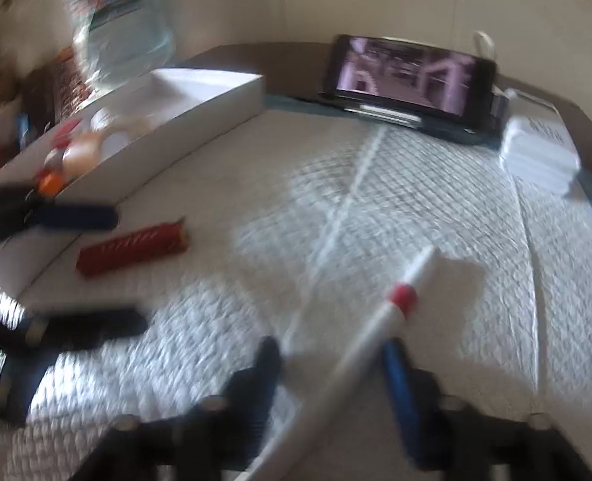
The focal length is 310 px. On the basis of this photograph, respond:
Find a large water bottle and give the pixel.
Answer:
(118, 20)

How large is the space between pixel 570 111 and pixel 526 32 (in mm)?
187

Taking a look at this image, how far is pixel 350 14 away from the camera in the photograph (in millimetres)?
529

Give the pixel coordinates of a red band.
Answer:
[404,300]

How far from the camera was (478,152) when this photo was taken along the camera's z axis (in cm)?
22.5

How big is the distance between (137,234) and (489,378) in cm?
20.0

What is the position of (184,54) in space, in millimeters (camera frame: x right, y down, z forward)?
(-346, -557, 760)

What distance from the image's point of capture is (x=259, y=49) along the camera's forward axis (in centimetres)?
54.7

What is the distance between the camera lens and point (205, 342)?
0.430 feet

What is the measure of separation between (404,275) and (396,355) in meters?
0.055

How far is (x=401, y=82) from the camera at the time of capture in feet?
0.783

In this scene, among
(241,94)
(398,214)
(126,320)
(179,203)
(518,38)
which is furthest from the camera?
(518,38)

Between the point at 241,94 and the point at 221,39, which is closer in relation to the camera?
the point at 241,94

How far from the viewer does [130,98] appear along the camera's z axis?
15.00 inches

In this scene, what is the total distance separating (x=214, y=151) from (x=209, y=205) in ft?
0.248

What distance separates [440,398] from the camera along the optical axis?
0.075 metres

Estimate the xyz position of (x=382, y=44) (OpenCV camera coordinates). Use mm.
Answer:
(75, -188, 242)

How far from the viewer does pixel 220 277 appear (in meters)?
0.156

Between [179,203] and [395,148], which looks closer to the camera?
[179,203]
